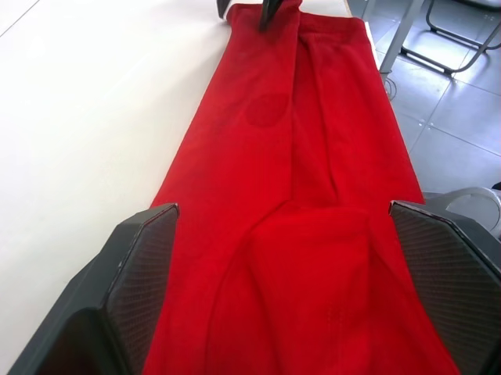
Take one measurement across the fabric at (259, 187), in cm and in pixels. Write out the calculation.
Real span ≈ 16.9 cm
Endpoints: (161, 187), (418, 187)
Apparent span = 418 - 161 = 257 px
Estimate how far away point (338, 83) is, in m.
0.28
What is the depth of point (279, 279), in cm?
16.6
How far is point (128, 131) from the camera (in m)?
0.25
